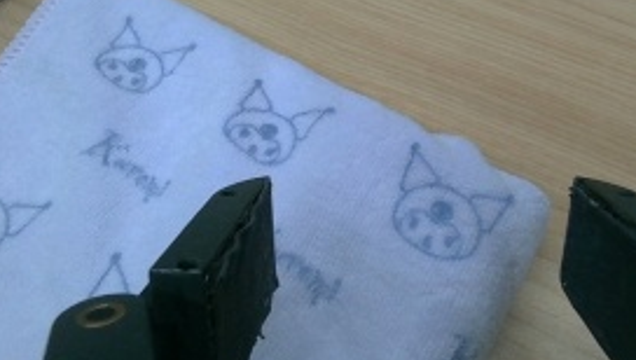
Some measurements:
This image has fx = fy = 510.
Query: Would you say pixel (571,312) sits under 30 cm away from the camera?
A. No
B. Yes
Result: B
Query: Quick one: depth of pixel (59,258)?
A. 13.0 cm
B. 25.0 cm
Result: A
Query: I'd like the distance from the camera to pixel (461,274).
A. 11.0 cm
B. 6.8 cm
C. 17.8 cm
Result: A
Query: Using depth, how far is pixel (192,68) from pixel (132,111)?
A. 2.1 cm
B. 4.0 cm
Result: A
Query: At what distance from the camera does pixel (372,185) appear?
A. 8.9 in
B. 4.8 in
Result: B
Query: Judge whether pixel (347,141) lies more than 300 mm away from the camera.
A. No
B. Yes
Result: A
